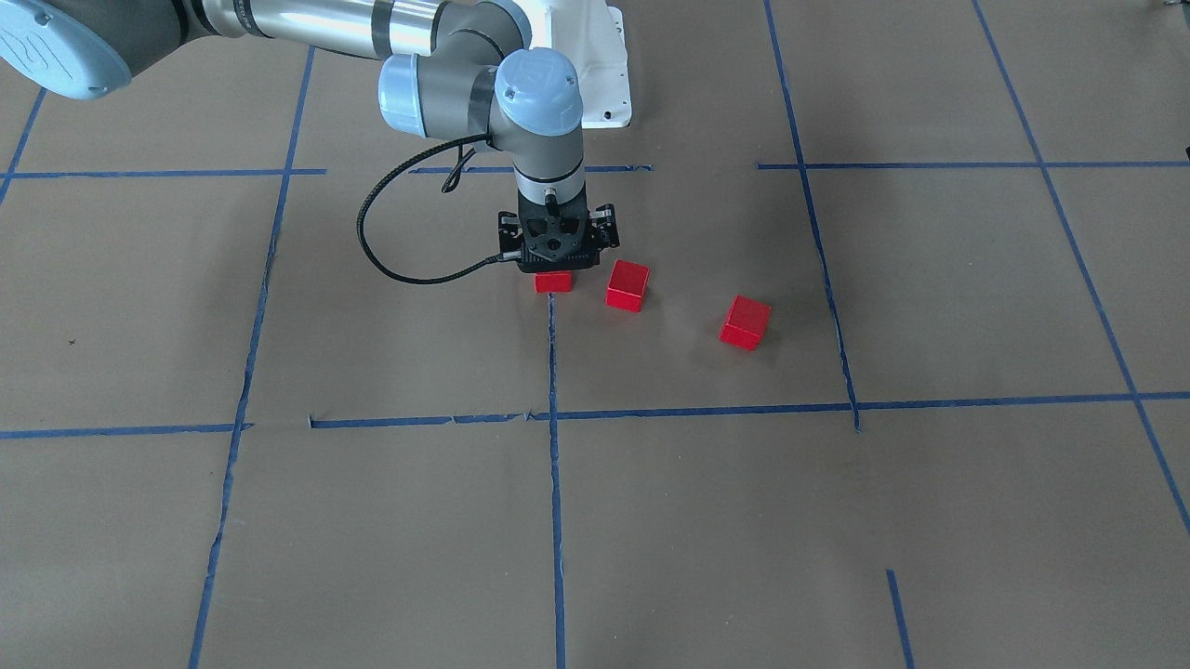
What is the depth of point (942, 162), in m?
1.032
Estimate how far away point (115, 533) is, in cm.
75.3
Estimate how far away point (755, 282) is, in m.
0.927
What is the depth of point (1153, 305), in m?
0.941
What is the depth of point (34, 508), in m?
0.758
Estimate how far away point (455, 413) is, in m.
0.832
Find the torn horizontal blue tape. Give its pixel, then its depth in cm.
(381, 422), 82.1 cm
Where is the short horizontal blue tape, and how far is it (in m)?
(179, 427), 0.809 m
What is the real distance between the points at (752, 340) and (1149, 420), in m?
0.552
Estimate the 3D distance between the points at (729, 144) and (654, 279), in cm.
28.5
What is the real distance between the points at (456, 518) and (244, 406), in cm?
31.4
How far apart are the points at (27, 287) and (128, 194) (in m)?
0.182
